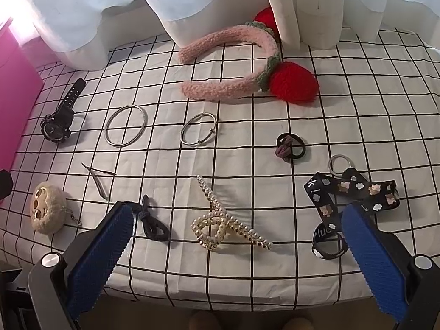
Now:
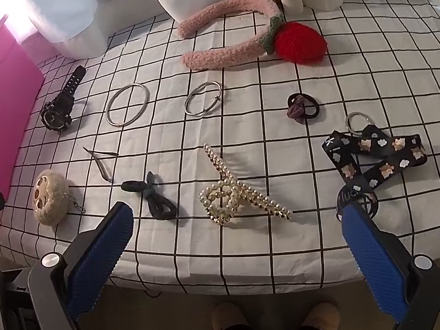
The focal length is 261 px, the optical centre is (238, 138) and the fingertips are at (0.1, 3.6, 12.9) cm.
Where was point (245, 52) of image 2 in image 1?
[241, 88]
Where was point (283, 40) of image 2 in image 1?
[277, 81]
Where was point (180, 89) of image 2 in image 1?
[177, 117]
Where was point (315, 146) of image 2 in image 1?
[298, 185]
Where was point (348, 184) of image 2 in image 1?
[324, 222]
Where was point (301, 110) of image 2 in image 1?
[288, 150]
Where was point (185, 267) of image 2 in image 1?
[174, 284]
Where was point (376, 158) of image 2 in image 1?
[353, 199]
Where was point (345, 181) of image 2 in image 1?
[322, 219]
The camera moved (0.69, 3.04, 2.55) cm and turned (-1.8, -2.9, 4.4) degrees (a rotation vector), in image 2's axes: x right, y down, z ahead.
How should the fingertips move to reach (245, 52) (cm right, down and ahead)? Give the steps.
Match in image 1: (241, 88)
Lens distortion: too large to triangulate
Depth ~ 31.2 cm
Right of the camera ~ 0.9 cm
Down from the camera ~ -10.7 cm
Offset = (right, down, depth) - fingertips = (0.9, -10.7, 31.2) - (0.1, 3.6, 12.9) = (0.8, -14.3, 18.3) cm
Between the fingers? no
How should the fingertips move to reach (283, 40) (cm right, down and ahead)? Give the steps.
Match in image 1: (277, 81)
Lens distortion: too large to triangulate
Depth ~ 30.3 cm
Right of the camera ~ 5.5 cm
Down from the camera ~ -12.1 cm
Offset = (right, down, depth) - fingertips = (5.5, -12.1, 30.3) - (0.1, 3.6, 12.9) = (5.4, -15.7, 17.4) cm
Between the fingers? no
